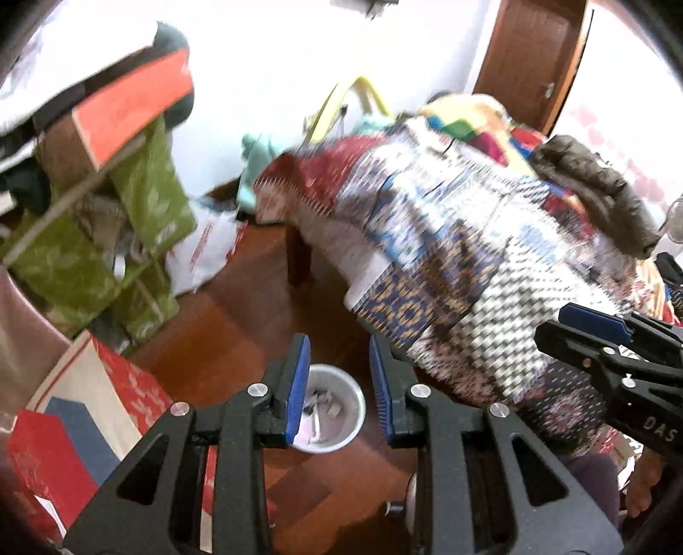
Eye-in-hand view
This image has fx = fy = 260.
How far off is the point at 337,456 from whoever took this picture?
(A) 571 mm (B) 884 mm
A
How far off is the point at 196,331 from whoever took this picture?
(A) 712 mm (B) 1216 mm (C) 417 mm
A
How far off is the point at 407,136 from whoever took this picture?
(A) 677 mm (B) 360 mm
A
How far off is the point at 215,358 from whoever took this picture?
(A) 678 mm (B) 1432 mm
A
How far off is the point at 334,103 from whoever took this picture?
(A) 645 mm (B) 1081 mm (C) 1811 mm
B
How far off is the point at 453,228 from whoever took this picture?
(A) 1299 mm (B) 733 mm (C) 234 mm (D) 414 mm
D
